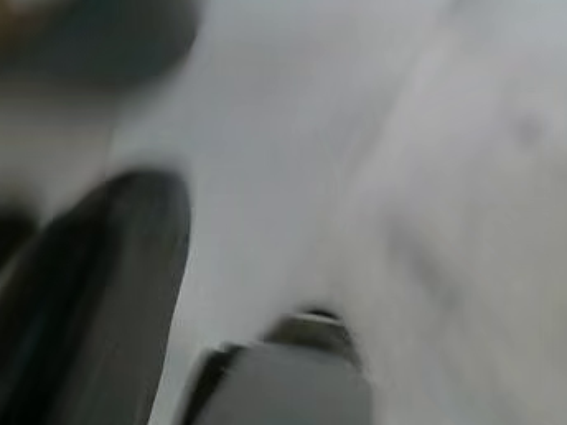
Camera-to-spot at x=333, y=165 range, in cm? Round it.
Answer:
Around 65 cm
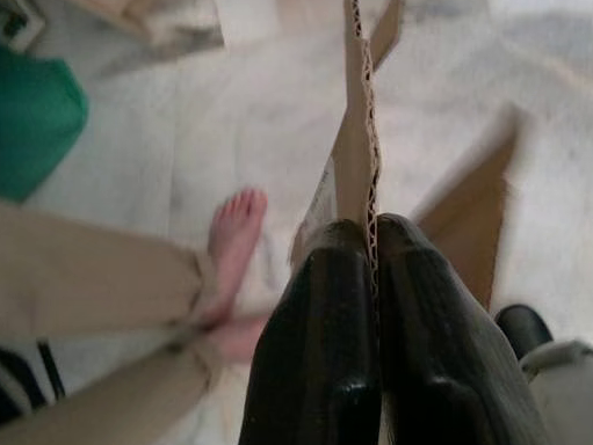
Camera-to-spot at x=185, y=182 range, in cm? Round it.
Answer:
Around 85 cm
